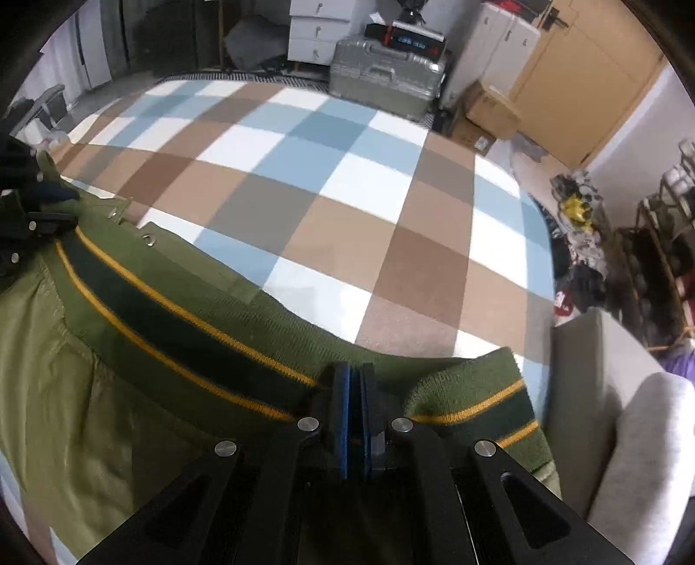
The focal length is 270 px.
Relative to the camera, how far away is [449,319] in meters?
0.173

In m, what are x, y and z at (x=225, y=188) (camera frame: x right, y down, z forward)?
(-0.103, -0.090, 0.184)

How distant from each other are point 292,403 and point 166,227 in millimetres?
160

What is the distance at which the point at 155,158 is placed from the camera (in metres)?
0.187

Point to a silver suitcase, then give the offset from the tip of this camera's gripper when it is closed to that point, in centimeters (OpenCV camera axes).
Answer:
(386, 82), offset (13.6, -95.6, 71.6)

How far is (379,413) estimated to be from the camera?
90 mm

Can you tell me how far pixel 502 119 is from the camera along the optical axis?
2.372ft

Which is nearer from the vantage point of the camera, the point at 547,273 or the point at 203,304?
the point at 203,304

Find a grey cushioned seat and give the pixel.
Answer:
(629, 412)

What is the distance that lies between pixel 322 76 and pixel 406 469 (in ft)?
5.072

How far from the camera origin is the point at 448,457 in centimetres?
6.9

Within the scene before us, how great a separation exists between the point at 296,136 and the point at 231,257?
146 mm

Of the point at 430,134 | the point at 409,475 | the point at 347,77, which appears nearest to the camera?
the point at 409,475

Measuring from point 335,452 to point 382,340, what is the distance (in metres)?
0.092

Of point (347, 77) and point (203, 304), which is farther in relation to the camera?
point (347, 77)

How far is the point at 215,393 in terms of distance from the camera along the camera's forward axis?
0.122 meters

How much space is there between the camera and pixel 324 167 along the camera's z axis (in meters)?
0.208

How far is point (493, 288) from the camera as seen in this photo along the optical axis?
190 mm

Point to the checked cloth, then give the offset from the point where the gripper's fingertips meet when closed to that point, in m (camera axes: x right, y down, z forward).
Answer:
[347, 173], offset (-0.006, -0.144, 0.079)

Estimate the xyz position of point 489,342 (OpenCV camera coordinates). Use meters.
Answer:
(0.097, 0.029, 0.172)

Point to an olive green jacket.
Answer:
(87,391)
